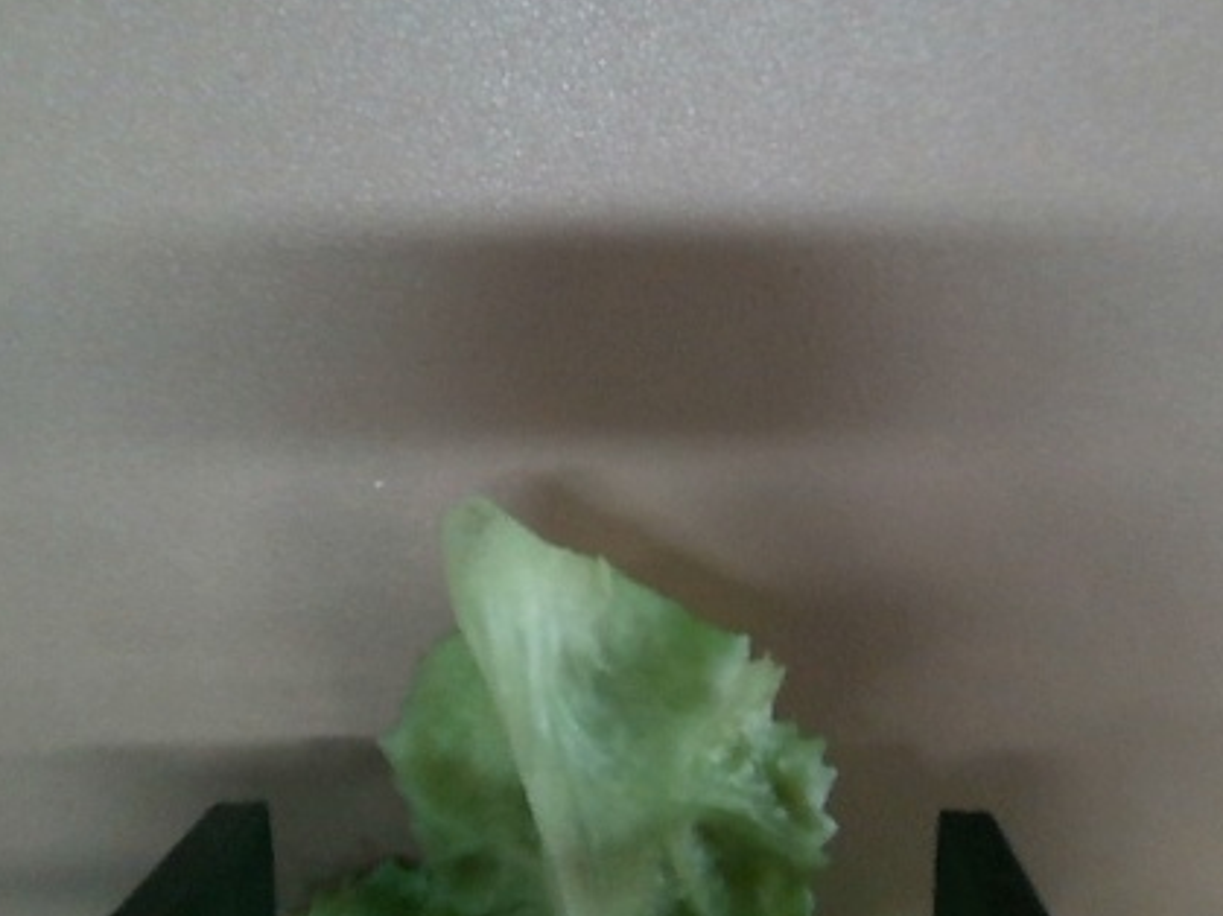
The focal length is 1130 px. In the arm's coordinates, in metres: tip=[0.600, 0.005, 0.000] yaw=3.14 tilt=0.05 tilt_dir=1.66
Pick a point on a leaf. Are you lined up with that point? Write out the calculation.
Leaf: pixel (611, 891)
Going straight down, the gripper lands at: (615, 838)
Offset right in the picture ≈ 0.000 m
Offset up in the picture ≈ 0.002 m
Picture right, in the arm's axes = (cos(yaw), sin(yaw)) = (cos(3.14), sin(3.14)) = (-1.000, 0.002)
Picture up, in the arm's axes = (-sin(yaw), cos(yaw)) = (-0.002, -1.000)
Move = offset right × picture right + offset up × picture up = 0.000 × (-1.000, 0.002) + 0.002 × (-0.002, -1.000) = (0.000, -0.002) m
Goal = tip + move = (0.600, 0.005) + (0.000, -0.002) = (0.600, 0.003) m
Length of the move = √(0.000² + (-0.002)²) = 0.002 m
Lined up (within 0.02 m)? 0.002 < 0.02, so yes
